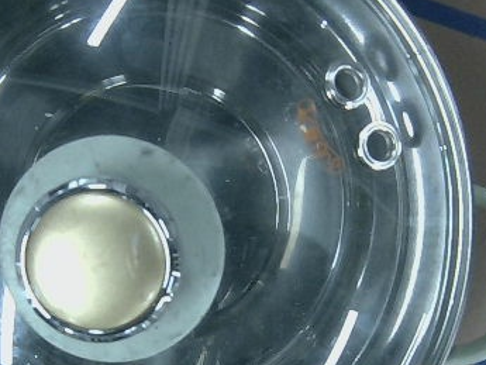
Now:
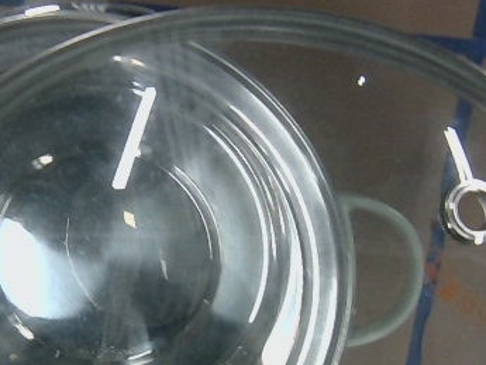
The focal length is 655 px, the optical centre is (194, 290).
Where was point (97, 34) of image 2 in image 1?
out of view
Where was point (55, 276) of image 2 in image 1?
hidden
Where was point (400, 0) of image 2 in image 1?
out of view
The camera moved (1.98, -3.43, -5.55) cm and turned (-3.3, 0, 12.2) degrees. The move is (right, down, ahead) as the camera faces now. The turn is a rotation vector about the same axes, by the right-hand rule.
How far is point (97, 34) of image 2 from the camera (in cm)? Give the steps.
In image 1: out of view, so can't triangulate
Estimated depth ≈ 18.4 cm
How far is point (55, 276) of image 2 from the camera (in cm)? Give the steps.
In image 1: hidden, so can't triangulate
Estimated depth ≈ 30.2 cm
